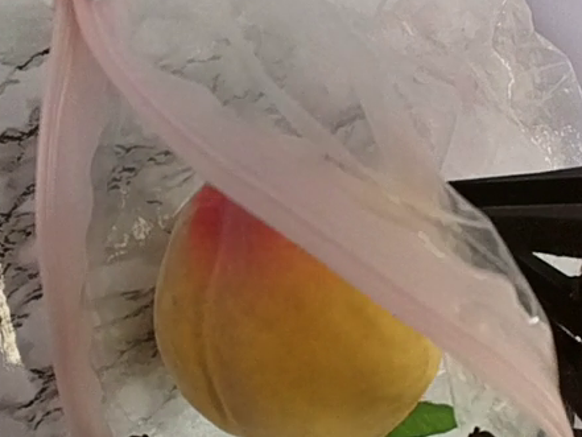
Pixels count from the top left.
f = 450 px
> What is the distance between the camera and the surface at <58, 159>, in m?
0.115 metres
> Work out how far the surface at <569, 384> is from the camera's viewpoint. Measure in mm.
100 millimetres
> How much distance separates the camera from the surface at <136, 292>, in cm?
12.8 centimetres
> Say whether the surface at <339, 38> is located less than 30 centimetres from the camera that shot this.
Yes
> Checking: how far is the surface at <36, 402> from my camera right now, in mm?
104 millimetres
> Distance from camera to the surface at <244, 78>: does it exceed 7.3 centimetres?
Yes
